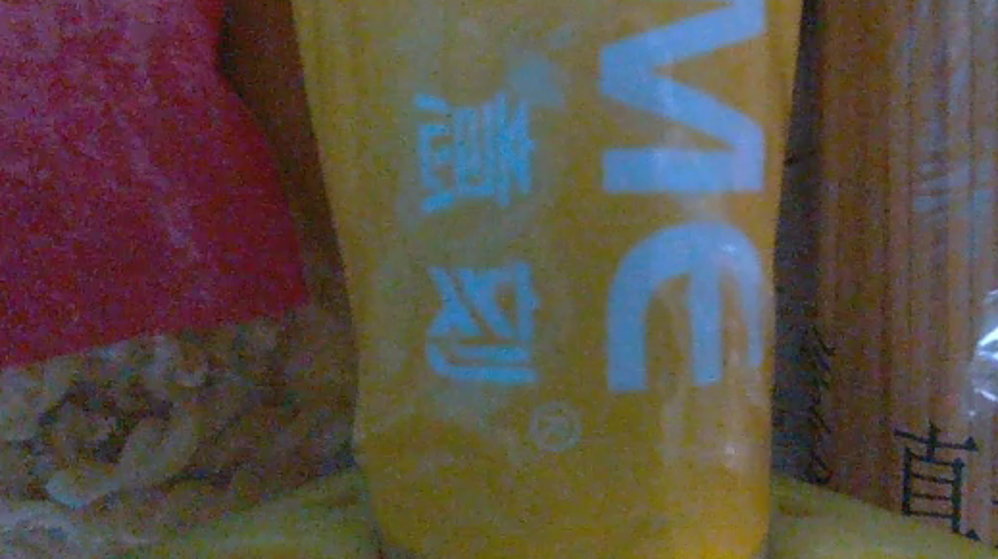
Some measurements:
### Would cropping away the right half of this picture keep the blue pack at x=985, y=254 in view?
no

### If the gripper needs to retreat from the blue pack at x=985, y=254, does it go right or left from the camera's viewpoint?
left

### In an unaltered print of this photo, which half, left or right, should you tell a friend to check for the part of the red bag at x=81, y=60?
left

